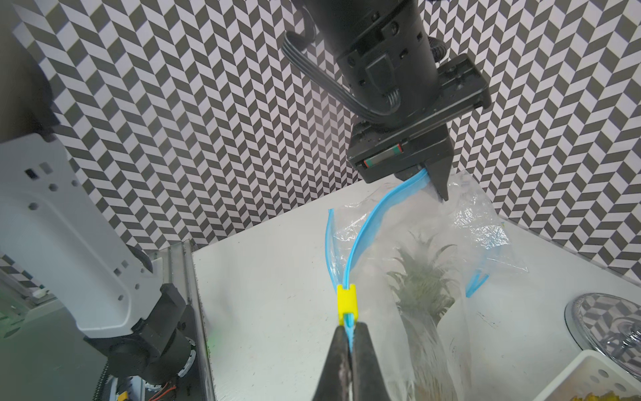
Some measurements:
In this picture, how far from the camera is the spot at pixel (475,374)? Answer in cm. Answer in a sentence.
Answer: In this image, the depth of the spot at pixel (475,374) is roughly 32.2 centimeters.
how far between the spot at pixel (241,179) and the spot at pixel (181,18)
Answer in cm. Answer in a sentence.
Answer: The Euclidean distance from the spot at pixel (241,179) to the spot at pixel (181,18) measures 31.5 centimeters.
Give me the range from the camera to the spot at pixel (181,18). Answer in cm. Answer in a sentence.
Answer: The spot at pixel (181,18) has a depth from the camera of 40.6 centimeters.
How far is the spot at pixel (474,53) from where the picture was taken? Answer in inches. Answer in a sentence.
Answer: From the viewpoint of this photo, the spot at pixel (474,53) is 20.7 inches away.
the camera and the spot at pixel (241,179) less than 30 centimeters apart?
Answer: no
